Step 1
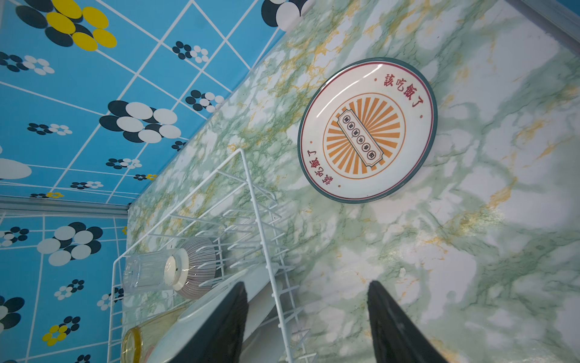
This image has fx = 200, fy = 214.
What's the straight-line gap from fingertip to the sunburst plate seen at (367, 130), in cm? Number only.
24.5
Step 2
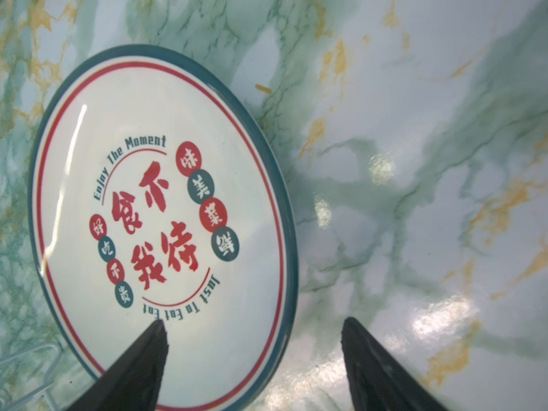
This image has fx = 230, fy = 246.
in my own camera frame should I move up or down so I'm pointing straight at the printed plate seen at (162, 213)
up
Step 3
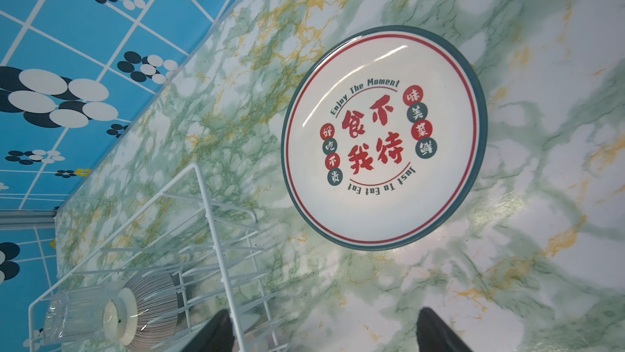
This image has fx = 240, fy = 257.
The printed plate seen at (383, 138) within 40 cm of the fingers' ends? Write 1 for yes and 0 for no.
1
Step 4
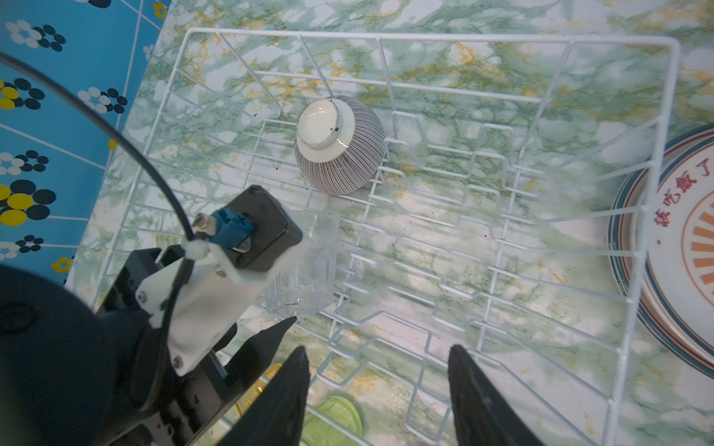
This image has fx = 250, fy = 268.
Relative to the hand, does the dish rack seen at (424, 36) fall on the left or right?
right
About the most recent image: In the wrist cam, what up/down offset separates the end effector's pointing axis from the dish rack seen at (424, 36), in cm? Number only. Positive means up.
+11.9
